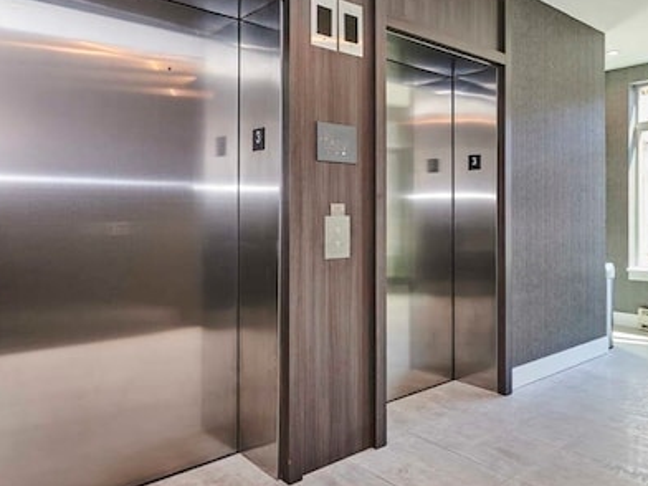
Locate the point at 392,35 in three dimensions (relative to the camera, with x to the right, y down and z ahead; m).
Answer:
(0.44, -1.34, 3.25)

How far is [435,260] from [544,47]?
6.82ft

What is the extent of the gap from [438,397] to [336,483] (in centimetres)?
146

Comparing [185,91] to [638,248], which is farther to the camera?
[638,248]

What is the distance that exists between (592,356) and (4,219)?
189 inches

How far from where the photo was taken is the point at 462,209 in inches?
166

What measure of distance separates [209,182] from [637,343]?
4.92 metres

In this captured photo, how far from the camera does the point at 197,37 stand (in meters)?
2.98

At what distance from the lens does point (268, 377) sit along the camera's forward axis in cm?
295

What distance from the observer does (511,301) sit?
13.2 ft

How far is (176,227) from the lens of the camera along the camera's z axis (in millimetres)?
2990

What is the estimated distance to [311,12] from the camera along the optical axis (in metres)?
2.75

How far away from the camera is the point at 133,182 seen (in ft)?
9.34

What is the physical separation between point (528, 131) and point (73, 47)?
3.24 meters

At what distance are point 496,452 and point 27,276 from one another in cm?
265

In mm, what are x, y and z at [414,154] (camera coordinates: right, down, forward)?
(734, -718, 4133)

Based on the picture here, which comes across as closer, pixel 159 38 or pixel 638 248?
pixel 159 38

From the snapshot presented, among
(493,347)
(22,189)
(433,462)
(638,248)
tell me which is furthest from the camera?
(638,248)

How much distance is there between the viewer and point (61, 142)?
8.65 ft

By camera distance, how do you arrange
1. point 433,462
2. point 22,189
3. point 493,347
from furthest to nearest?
point 493,347 > point 433,462 > point 22,189

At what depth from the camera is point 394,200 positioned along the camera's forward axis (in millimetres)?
4058

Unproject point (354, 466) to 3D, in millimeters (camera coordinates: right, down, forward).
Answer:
(183, 1218, 2990)

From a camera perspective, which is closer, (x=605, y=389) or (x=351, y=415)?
(x=351, y=415)
